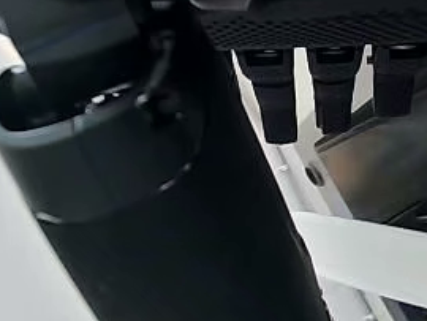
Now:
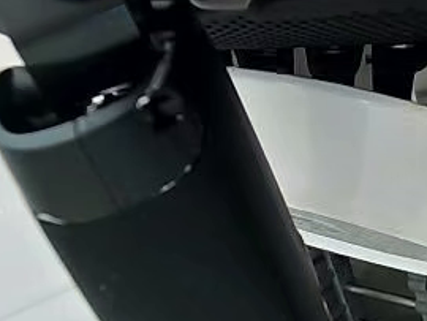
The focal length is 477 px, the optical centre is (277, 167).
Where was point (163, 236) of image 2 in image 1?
on the gripper
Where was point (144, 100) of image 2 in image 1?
on the gripper
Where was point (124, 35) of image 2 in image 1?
on the gripper
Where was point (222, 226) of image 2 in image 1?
on the gripper
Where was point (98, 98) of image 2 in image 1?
on the gripper
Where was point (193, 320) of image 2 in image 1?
on the gripper
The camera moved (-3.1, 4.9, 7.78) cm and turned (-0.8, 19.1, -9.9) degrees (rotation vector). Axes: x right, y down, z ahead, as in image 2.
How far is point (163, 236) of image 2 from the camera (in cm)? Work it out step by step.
In image 1: it moves with the camera, so can't triangulate
Depth by eye ≈ 5.9 cm
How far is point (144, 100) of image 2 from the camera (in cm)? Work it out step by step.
In image 1: it moves with the camera, so can't triangulate
Depth by eye ≈ 5.3 cm
